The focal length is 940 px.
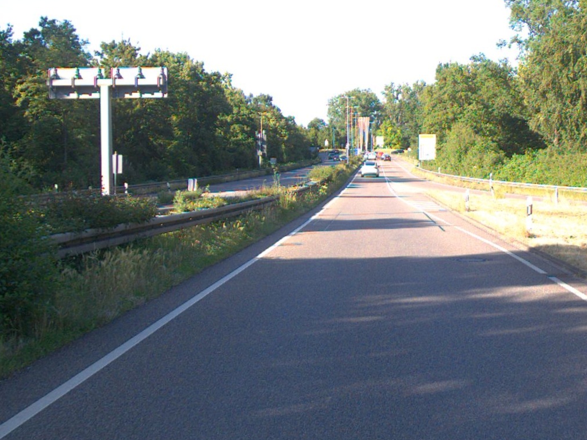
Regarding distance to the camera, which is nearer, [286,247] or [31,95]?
[286,247]

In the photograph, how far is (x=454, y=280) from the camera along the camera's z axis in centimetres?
1399

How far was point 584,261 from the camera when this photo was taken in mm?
15963

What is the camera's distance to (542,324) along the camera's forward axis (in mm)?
9903

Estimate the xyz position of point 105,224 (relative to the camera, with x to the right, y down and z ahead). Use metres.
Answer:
(-2.54, 0.05, 13.24)

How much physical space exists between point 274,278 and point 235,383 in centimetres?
700

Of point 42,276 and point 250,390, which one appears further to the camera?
point 42,276

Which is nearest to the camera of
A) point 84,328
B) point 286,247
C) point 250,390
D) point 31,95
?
point 250,390

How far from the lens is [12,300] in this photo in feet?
28.2

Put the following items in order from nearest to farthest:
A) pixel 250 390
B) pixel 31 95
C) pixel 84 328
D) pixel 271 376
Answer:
pixel 250 390 < pixel 271 376 < pixel 84 328 < pixel 31 95

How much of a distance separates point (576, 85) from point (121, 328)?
2624 inches

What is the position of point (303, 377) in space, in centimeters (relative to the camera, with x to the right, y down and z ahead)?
(8, 117, 743)

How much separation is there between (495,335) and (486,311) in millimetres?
1671

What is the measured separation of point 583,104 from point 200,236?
5639cm

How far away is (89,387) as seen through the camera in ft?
23.4

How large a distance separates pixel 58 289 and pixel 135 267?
3155 mm

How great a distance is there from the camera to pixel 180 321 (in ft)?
33.7

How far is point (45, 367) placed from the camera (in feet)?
25.9

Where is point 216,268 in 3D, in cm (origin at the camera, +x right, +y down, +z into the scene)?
(-126, 76, 1595)

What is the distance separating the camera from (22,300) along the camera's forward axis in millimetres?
8749

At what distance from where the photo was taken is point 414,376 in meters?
7.35

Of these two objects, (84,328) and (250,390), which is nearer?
(250,390)

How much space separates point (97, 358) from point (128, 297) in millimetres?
3456
